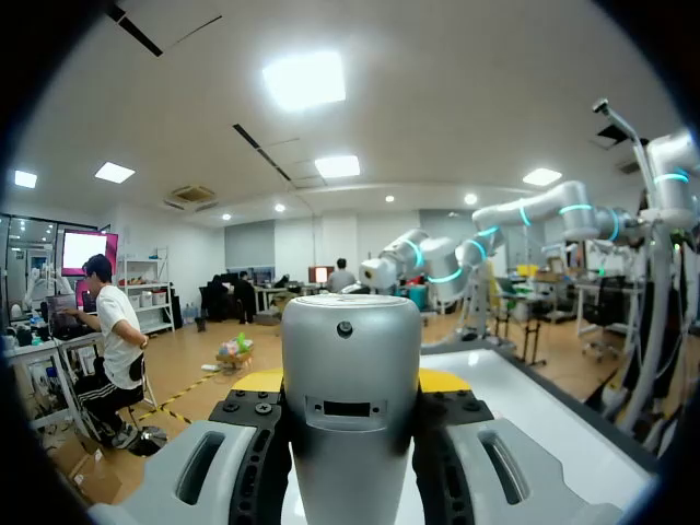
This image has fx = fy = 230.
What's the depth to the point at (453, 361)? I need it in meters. 0.646 meters
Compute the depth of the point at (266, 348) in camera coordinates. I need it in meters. 3.076 meters
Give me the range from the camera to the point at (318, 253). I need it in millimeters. 5137 millimeters
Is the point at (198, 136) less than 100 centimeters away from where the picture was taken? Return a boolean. false
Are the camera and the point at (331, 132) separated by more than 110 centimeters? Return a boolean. true
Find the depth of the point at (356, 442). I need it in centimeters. 6.3 centimeters
